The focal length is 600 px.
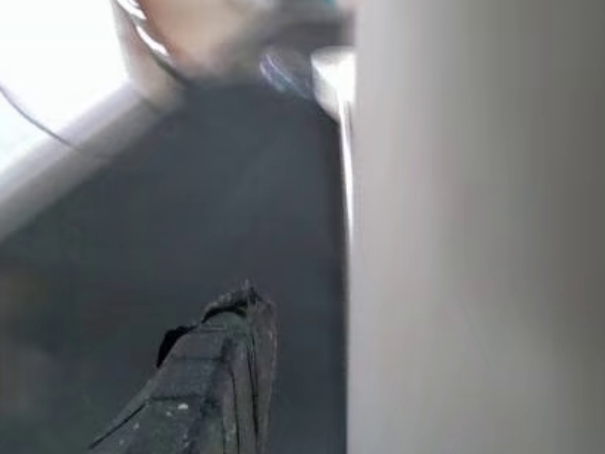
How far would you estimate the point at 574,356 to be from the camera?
0.165ft

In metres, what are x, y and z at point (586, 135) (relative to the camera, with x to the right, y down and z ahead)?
(0.023, -0.007, 0.046)

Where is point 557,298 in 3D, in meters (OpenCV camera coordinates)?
(0.022, 0.006, 0.050)

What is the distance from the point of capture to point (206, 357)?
8.2 cm

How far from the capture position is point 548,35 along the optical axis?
0.065 metres

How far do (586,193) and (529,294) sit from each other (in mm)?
10

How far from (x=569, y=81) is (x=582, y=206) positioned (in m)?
0.010

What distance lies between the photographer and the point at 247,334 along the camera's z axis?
8.9 cm

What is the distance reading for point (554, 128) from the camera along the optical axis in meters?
0.047

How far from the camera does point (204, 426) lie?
0.070 meters

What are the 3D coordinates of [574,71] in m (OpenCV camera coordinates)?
(0.022, -0.012, 0.046)

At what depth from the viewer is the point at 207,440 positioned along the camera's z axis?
0.069m

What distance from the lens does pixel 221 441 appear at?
72 mm

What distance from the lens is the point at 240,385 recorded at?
81 millimetres
